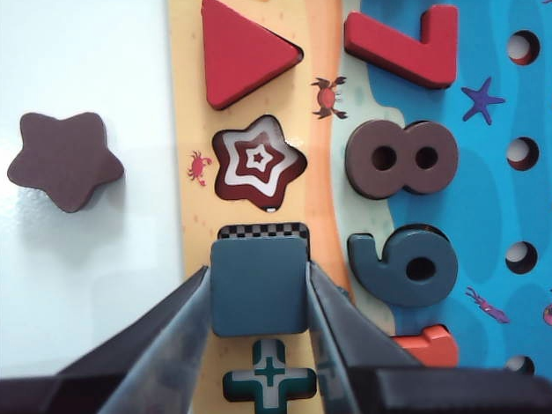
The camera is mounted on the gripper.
> If I'm looking through this camera, how far away is the spot at column 88, row 172?
~13.5 centimetres
> If you measured straight from the spot at column 368, row 296 to the spot at column 88, row 172 with a ruler, what would you get?
~11.2 centimetres
> From the camera, how far is the spot at column 368, row 296?
~15.8 centimetres
> Between the spot at column 482, row 27 and the spot at column 4, row 33, how far is it?
~17.9 centimetres
> How far back from the lens is the spot at column 156, row 202?
~15.9 centimetres
> Estimate the distance from the camera to the spot at column 39, row 364.
~15.9 centimetres
